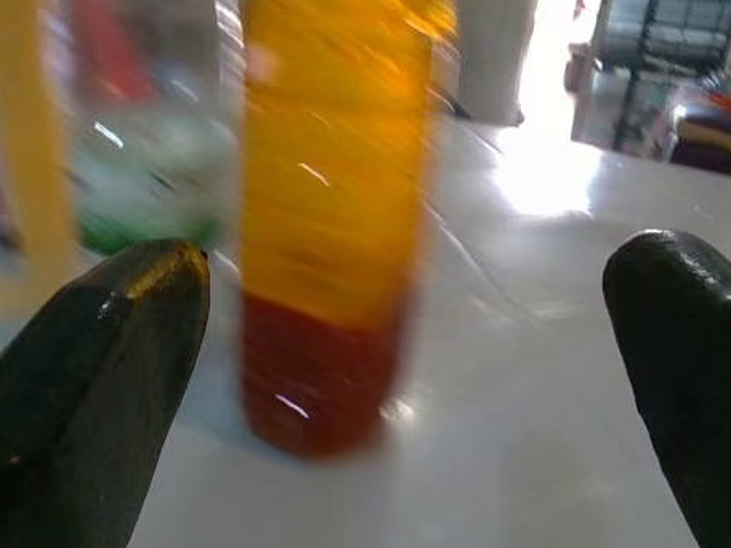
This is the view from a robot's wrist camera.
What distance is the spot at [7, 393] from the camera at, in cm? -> 6.1 centimetres.
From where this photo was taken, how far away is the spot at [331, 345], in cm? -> 20.2 centimetres.
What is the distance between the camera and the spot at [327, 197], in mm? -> 178 millimetres.
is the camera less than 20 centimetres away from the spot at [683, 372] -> Yes.
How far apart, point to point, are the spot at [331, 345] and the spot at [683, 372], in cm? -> 13.0 centimetres.
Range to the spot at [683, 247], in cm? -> 8.9 centimetres.
